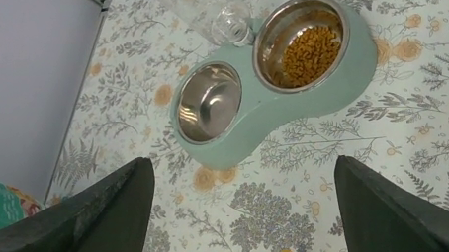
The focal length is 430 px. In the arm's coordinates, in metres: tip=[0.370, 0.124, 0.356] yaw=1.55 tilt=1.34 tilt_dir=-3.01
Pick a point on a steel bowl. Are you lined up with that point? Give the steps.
Steel bowl: at (311, 11)
Spot straight below the gripper: (447, 251)
Error right in the picture ~ -0.102 m
Error up in the picture ~ 0.301 m
Picture right, in the arm's axes = (cos(yaw), sin(yaw)) = (cos(1.55), sin(1.55)) = (0.021, 1.000)
Picture up, in the arm's axes = (-sin(yaw), cos(yaw)) = (-1.000, 0.021)
Move = error right * picture right + error up * picture up = -0.102 * (0.021, 1.000) + 0.301 * (-1.000, 0.021) = (-0.303, -0.096) m
Target = tip + move = (0.370, 0.124) + (-0.303, -0.096) = (0.067, 0.028) m
Length of the move = sqrt((-0.303)**2 + (-0.096)**2) = 0.318 m
Lined up (within 0.02 m)? 0.318 >= 0.02, so no
